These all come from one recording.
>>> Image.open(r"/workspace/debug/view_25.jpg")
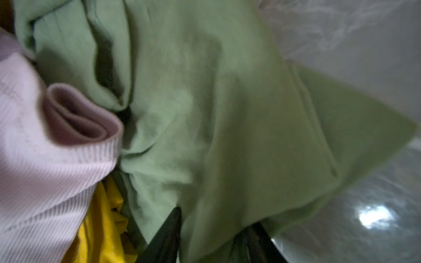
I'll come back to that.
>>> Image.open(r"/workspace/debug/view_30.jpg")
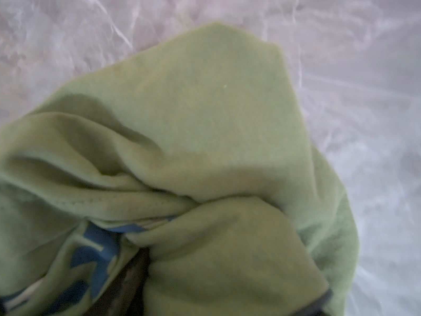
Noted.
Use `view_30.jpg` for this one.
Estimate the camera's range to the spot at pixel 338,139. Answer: I'd say 4.4 in.
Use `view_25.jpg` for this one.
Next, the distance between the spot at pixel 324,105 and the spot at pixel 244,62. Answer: They're about 1.7 in apart.
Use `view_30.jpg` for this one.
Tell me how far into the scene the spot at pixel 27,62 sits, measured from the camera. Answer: Depth: 5.6 in.
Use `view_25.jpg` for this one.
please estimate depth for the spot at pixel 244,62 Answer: 3.0 in.
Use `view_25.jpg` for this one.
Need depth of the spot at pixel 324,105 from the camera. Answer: Maybe 2.9 in.
